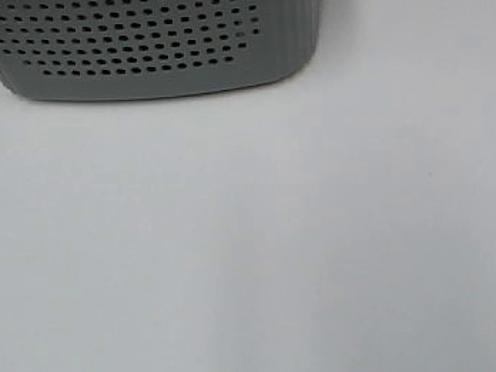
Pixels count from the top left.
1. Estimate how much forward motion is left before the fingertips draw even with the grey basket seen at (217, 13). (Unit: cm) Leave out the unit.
31.1
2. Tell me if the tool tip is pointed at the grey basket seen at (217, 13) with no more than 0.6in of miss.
Nope.
